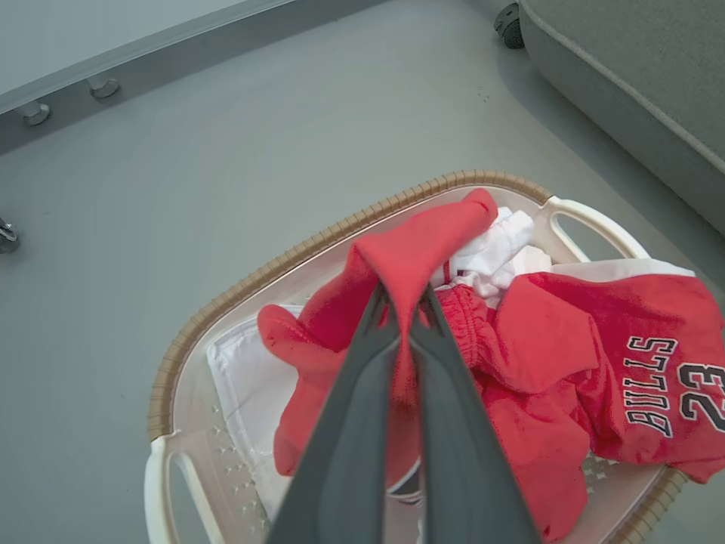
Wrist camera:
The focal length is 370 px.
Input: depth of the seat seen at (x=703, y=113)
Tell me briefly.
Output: 285 mm, roughly.
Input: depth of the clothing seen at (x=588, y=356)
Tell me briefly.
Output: 205 mm, roughly.
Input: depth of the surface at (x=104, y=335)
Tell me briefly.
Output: 386 mm, roughly.
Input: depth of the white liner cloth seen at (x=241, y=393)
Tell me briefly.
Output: 261 mm, roughly.
